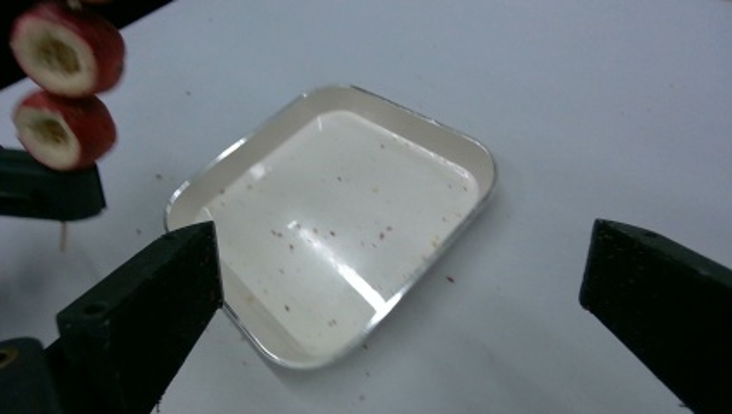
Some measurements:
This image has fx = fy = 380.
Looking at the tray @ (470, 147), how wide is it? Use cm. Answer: 15.5cm
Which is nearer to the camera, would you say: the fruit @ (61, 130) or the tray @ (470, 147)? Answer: The fruit
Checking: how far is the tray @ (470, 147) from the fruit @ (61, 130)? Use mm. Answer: 184mm
